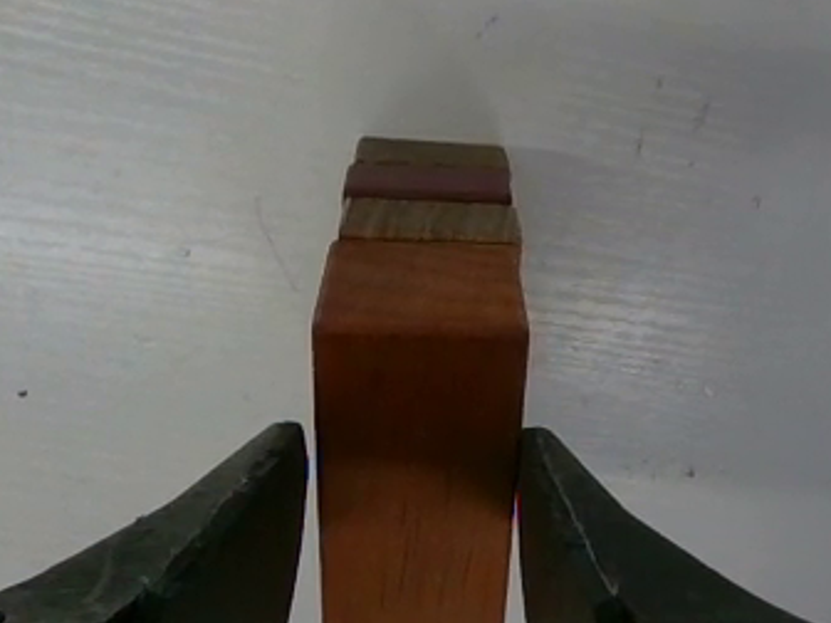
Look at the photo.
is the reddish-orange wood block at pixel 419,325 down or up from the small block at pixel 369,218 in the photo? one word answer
Down.
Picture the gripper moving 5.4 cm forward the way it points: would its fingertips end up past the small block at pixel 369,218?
Yes.
